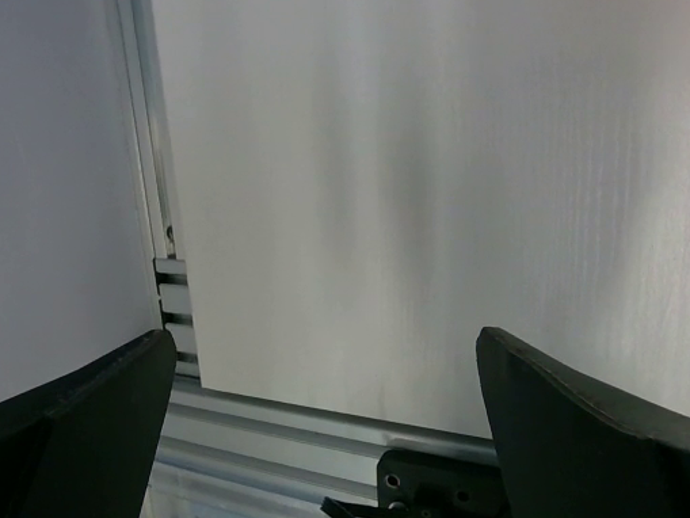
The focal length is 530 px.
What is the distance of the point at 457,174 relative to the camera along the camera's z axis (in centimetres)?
25.5

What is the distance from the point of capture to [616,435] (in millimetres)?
77

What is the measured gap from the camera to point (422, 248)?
0.271 m

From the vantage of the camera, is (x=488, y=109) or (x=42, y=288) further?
(x=42, y=288)

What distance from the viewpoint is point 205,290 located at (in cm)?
33.3

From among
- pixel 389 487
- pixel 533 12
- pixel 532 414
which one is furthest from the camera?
pixel 389 487

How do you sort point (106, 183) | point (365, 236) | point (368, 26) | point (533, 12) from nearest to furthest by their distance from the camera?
1. point (533, 12)
2. point (368, 26)
3. point (365, 236)
4. point (106, 183)

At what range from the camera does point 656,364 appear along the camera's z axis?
242 millimetres

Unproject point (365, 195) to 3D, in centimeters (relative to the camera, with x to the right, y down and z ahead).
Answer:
(1.0, -3.2, 27.5)

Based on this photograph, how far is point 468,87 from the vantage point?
0.799ft

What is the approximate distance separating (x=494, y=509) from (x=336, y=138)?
21.4 centimetres

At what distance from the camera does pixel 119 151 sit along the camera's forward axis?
366 millimetres

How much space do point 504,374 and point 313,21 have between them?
0.206 metres

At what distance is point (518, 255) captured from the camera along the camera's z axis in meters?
0.253

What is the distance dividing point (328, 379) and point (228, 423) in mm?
90

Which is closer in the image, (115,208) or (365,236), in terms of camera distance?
(365,236)

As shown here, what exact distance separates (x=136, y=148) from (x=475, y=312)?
24.6cm

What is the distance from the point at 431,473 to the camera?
0.972 feet

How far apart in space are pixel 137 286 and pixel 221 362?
10.3 cm

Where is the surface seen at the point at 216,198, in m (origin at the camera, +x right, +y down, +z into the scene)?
(-0.076, -0.036, 0.312)

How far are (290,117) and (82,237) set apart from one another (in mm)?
180

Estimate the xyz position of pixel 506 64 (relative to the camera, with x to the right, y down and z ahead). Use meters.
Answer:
(0.070, -0.085, 0.235)

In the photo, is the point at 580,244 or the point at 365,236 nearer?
the point at 580,244
